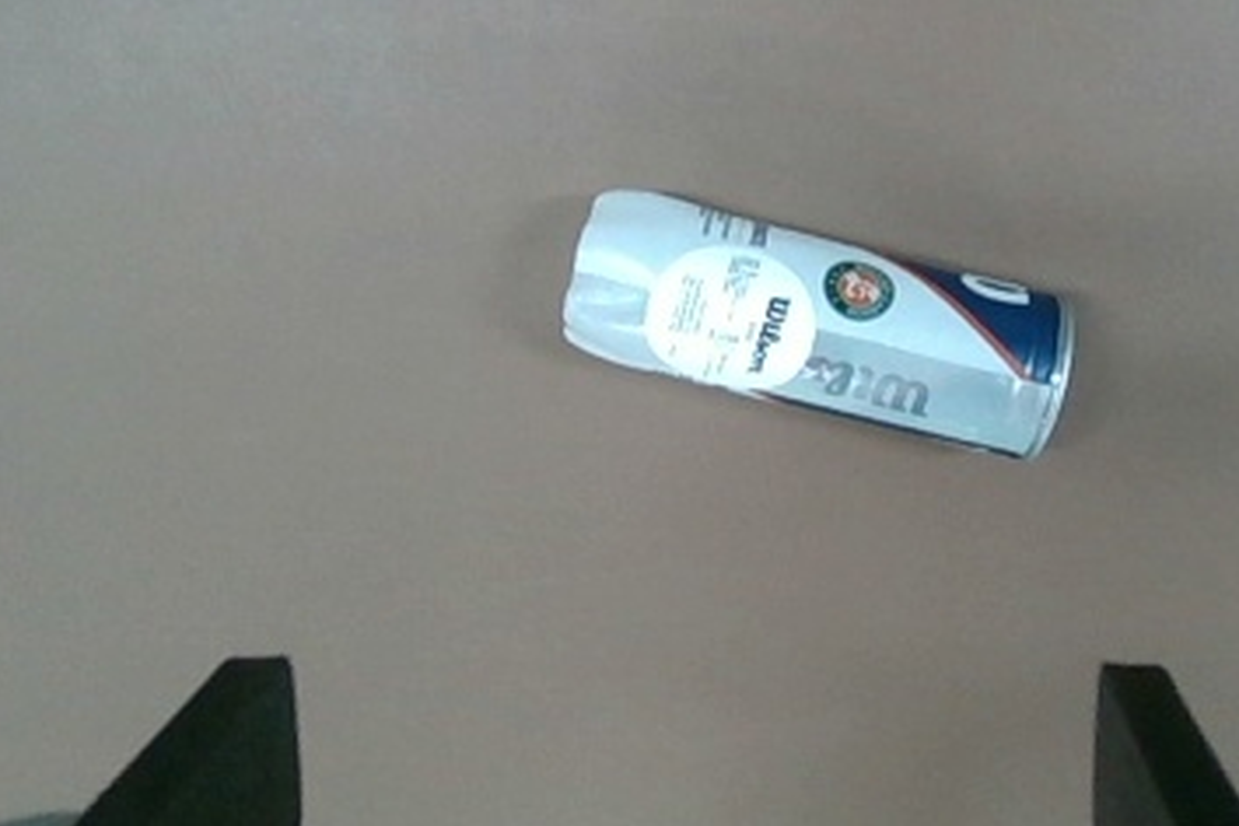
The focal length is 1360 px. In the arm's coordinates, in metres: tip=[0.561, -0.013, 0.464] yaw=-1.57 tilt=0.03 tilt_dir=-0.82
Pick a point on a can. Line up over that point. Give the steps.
Can: pixel (712, 295)
Where the gripper would land: (737, 317)
Error right in the picture ~ -0.010 m
Error up in the picture ~ 0.009 m
Picture right, in the arm's axes = (cos(yaw), sin(yaw)) = (cos(-1.57), sin(-1.57)) = (0.001, -1.000)
Picture up, in the arm's axes = (-sin(yaw), cos(yaw)) = (1.000, 0.001)
Move = error right * picture right + error up * picture up = -0.010 * (0.001, -1.000) + 0.009 * (1.000, 0.001) = (0.009, 0.010) m
Target = tip + move = (0.561, -0.013) + (0.009, 0.010) = (0.570, -0.003) m
Distance to move = sqrt(0.009**2 + 0.010**2) = 0.013 m
Lined up already (within 0.02 m)? 0.013 < 0.02, so yes
